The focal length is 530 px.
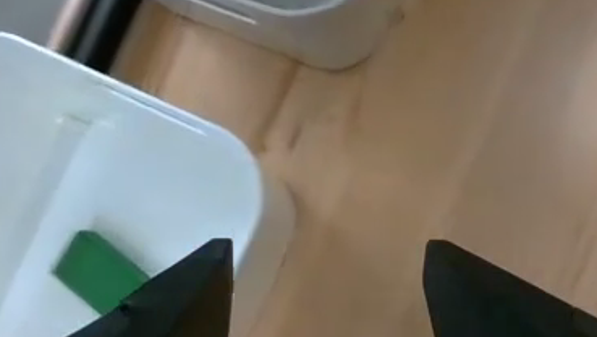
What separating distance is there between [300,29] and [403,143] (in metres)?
0.072

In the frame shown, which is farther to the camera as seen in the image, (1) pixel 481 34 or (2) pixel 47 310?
(2) pixel 47 310

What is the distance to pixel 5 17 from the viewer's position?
129.5 centimetres

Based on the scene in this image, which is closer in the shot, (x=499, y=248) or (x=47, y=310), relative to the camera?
(x=499, y=248)

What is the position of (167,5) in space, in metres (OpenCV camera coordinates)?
(-0.065, -0.081, 0.261)

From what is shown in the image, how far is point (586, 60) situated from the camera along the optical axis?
0.691 feet

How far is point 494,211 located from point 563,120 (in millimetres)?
45

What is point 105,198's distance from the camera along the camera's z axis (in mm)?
257

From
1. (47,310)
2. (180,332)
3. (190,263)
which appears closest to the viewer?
(180,332)

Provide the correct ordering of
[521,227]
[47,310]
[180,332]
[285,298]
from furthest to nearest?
[47,310], [285,298], [521,227], [180,332]

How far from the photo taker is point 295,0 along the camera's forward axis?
0.247 meters

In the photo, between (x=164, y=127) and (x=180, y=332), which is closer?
(x=180, y=332)

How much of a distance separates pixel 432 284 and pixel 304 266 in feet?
0.428

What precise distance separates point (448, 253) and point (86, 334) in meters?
0.064

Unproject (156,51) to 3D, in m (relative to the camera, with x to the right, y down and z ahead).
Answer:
(-0.072, -0.059, 0.265)

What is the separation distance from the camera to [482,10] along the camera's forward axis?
0.225 meters

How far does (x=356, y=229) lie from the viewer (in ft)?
0.735

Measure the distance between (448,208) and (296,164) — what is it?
0.224 feet

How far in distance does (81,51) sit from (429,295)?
0.220m

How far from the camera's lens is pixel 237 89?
9.86 inches

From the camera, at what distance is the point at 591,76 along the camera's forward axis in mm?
209

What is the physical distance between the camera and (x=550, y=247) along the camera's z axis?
20.4 centimetres

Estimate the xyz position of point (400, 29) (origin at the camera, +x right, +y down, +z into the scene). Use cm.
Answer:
(4.5, -6.1, 23.4)
